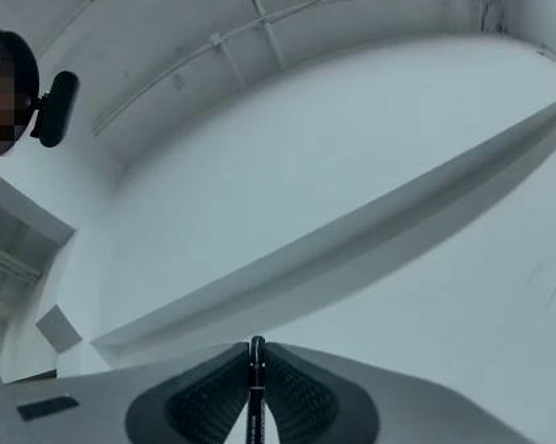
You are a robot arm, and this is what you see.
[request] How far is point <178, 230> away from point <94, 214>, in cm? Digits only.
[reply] 94.9
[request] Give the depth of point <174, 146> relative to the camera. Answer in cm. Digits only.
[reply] 135.9
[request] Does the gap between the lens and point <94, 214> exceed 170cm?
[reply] No
